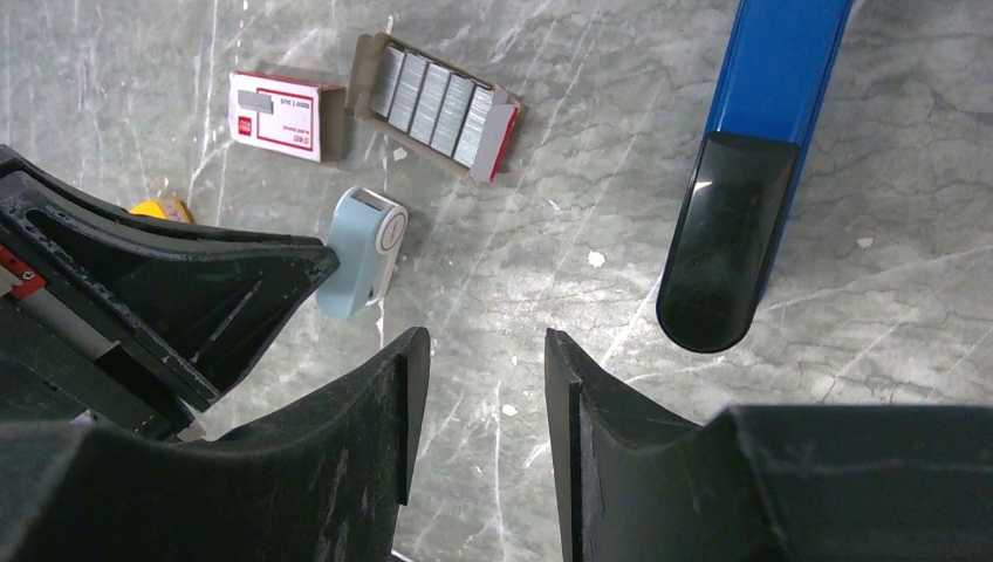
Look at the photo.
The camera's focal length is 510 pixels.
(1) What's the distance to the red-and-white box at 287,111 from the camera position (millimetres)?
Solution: 263 millimetres
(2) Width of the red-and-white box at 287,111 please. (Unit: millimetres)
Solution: 38 millimetres
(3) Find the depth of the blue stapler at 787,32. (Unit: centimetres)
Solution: 13.4 centimetres
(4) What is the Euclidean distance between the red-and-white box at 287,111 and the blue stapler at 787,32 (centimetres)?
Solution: 22.9 centimetres
